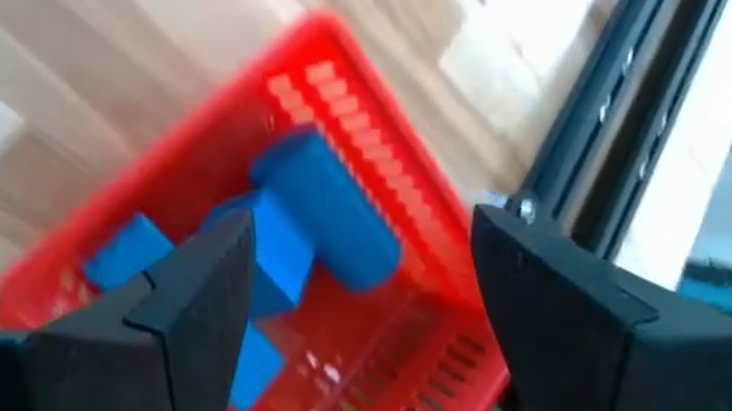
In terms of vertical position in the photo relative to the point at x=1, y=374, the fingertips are further up.
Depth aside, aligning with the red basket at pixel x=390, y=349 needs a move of 1 inch to the right and 4 inches down.
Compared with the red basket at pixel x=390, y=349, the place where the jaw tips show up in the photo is higher.
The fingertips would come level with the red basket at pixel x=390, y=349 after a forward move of 3 inches.
